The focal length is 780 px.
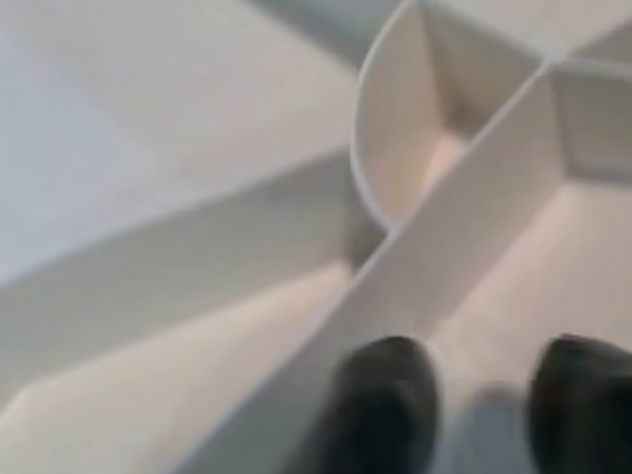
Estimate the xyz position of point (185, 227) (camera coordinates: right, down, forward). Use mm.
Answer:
(-23, -2, 143)

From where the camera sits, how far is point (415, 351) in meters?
0.097

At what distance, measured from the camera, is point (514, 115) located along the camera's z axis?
0.125 m

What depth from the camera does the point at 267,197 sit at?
0.463 feet

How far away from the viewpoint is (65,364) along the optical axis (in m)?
0.157

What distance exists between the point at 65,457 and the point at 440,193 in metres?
0.085

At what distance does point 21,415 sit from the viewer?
0.156m

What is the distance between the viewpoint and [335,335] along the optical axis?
12.1cm

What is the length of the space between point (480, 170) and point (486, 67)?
23 millimetres

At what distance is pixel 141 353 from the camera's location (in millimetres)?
153

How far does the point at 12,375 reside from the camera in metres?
0.156

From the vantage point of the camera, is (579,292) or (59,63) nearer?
(579,292)

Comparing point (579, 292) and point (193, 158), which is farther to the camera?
point (193, 158)

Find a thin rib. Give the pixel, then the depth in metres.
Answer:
(471, 214), 0.127 metres

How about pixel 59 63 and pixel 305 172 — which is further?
pixel 59 63

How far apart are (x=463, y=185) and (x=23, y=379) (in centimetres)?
9.4

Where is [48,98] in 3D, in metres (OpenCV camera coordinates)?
(-0.061, -0.032, 0.190)
